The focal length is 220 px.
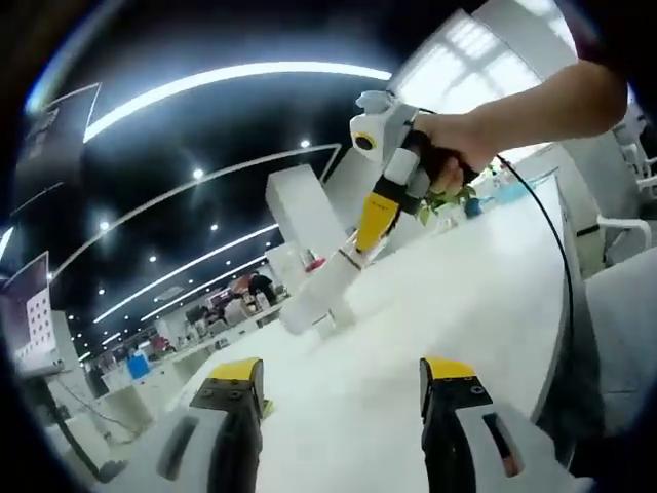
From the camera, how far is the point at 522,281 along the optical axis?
0.161 m

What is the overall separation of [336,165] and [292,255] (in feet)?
11.748

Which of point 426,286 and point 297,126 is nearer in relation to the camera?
point 426,286

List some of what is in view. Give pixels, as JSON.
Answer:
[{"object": "cable", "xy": [564, 257]}]

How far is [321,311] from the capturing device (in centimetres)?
18.1

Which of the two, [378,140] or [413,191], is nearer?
[413,191]

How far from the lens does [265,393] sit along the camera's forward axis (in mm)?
228

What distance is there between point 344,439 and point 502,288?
0.205m

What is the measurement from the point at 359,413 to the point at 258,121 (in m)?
2.581

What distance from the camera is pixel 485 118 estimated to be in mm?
157

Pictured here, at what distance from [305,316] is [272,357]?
0.265m

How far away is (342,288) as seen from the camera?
18.1 cm

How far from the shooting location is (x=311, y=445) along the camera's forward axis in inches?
4.32

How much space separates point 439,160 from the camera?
0.200 meters

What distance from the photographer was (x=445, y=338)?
16.9cm

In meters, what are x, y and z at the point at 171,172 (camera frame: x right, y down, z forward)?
(-1.917, -1.008, 1.816)

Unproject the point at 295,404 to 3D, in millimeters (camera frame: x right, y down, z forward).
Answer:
(-42, 145, 179)

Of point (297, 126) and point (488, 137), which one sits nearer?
point (488, 137)
